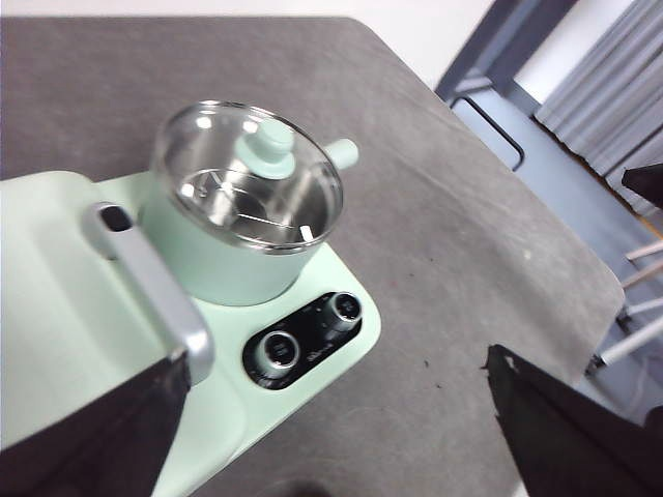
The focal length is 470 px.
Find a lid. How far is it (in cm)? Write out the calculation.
Position in the image: (247, 175)
Endpoints: (165, 127), (330, 226)
Span in the image = sqrt((330 - 165)**2 + (226 - 127)**2) = 192 px
Actual span ~ 15.2 cm
Depth = focal length * actual span / span in the image = 470 * 15.2 / 192 = 37.2 cm
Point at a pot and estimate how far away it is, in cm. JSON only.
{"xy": [211, 258], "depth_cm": 35.1}
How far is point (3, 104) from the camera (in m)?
0.49
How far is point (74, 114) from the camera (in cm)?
52.1
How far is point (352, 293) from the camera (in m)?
0.45
